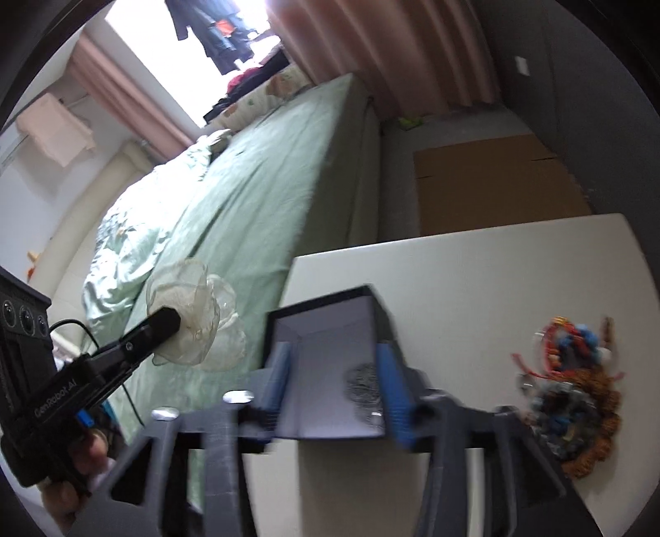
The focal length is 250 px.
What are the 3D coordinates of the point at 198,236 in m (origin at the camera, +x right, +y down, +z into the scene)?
(-0.375, -0.131, 0.629)

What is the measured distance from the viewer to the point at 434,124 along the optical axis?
114.4 cm

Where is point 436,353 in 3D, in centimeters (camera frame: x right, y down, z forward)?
(8.6, 5.8, 19.6)

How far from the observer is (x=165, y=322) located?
0.124 metres

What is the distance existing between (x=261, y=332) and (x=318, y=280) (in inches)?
3.82

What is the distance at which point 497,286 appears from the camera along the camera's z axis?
7.65 inches

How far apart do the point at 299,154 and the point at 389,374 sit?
0.620 m

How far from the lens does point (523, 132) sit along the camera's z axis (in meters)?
0.803

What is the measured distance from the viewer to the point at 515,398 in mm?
142

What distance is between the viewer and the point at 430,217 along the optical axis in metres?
0.837

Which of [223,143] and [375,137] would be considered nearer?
[375,137]

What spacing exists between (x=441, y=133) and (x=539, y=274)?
1.249 metres

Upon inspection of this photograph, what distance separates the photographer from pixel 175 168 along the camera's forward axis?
1.108 meters

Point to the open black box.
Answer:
(326, 355)

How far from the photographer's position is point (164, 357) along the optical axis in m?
0.126

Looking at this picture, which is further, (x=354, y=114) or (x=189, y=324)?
(x=354, y=114)

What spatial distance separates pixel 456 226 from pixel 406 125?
862mm

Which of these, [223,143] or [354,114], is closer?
[354,114]

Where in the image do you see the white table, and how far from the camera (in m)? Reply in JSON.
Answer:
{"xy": [474, 268], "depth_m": 0.215}

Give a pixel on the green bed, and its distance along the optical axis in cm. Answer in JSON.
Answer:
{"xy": [255, 198], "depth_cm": 55.1}
